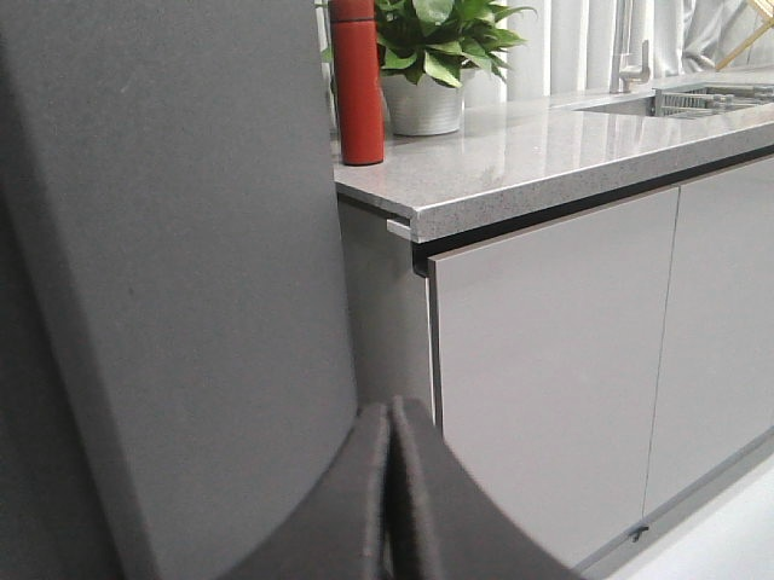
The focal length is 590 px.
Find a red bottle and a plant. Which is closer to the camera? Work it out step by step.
Red bottle: at (353, 27), depth ≈ 92.4 cm
Plant: at (437, 39), depth ≈ 117.8 cm
Compare the depths: 92.4 < 117.8
Answer: red bottle
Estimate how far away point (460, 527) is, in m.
0.072
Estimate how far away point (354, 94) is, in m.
0.971
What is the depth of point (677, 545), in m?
1.371
